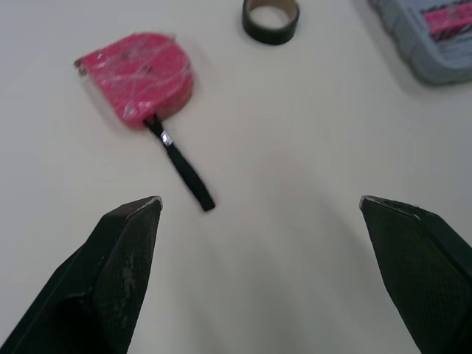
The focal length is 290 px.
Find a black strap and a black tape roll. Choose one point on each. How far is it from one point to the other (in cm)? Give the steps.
Black strap: at (181, 166), depth ≈ 17.2 cm
Black tape roll: at (271, 17), depth ≈ 21.9 cm
Difference across the image ≈ 12.9 cm
Depth difference = 21.9 - 17.2 = 4.7 cm
Distance = sqrt(difference across the image^2 + depth difference^2) = sqrt(12.9^2 + 4.7^2) = 13.7 cm
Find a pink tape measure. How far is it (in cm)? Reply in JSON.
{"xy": [136, 78], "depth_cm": 17.5}
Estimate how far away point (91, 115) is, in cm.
18.8
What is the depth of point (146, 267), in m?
0.09
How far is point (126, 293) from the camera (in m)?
0.07
